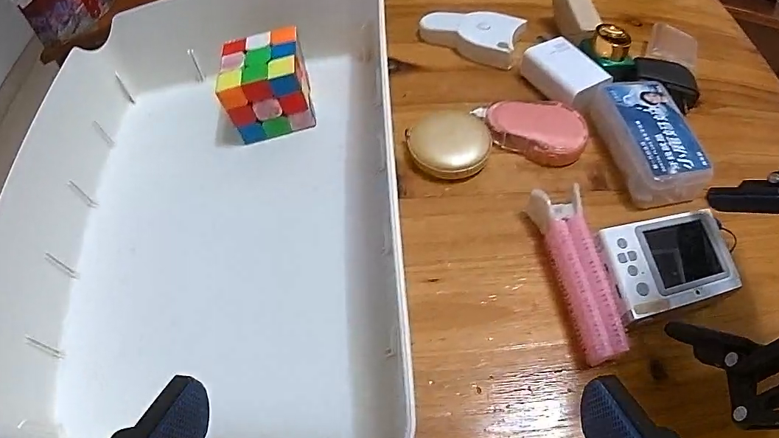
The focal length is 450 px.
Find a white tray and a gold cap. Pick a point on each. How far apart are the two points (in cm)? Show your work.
White tray: pixel (149, 248), depth ≈ 27.1 cm
Gold cap: pixel (448, 144), depth ≈ 27.5 cm
Gap across the image ≈ 20.6 cm
Depth gap = 27.5 - 27.1 = 0.4 cm
Total distance = sqrt(gap across the image^2 + depth gap^2) = sqrt(20.6^2 + 0.4^2) = 20.6 cm
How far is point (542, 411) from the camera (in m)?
0.213
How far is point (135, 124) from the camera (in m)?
0.328
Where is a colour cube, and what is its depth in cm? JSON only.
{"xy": [264, 91], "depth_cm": 26.6}
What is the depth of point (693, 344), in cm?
19.3
